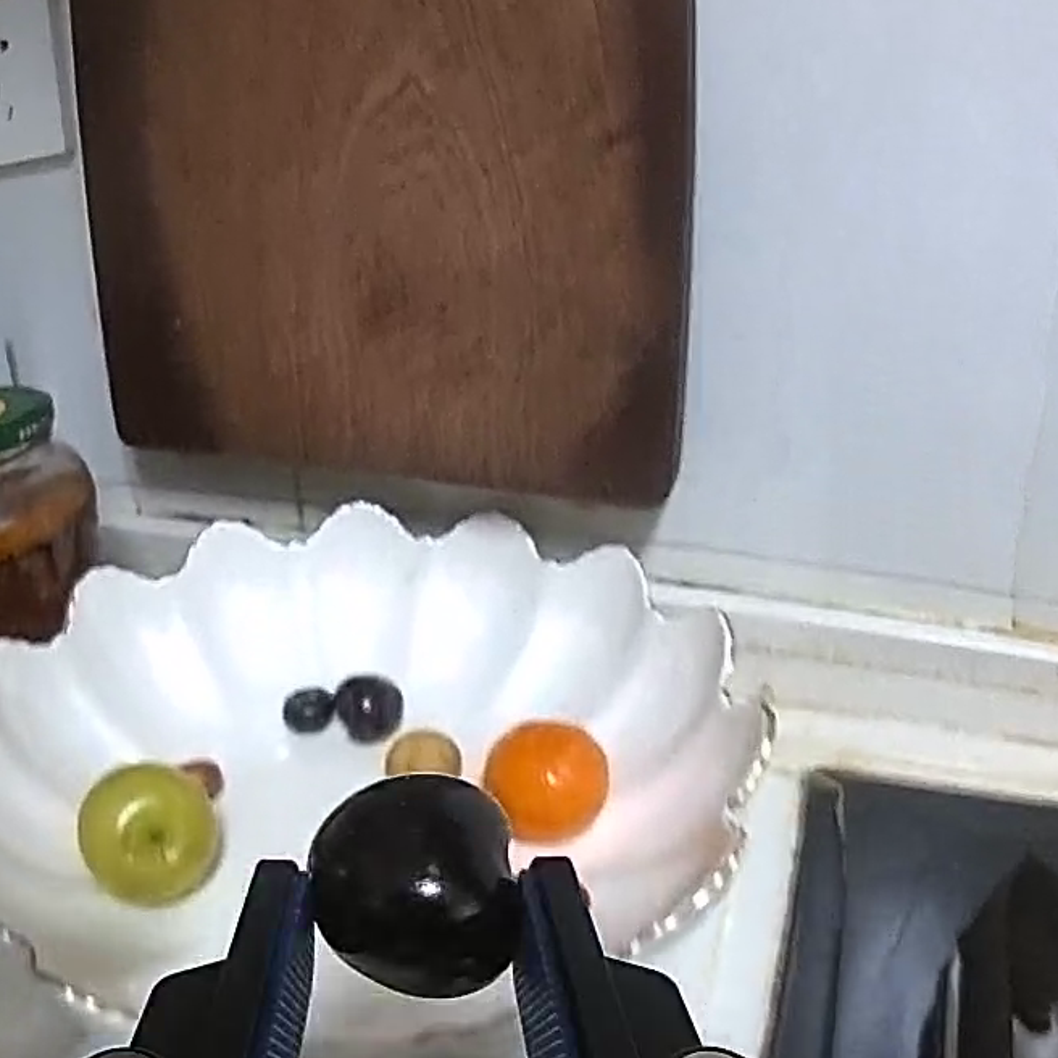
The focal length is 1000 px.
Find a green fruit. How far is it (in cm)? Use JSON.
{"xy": [150, 823], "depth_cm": 31.5}
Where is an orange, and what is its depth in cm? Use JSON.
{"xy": [544, 773], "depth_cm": 33.6}
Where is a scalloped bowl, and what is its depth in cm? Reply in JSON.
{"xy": [491, 634], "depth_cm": 43.1}
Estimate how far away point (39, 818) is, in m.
0.339
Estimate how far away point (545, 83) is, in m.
0.315
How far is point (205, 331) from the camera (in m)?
0.423
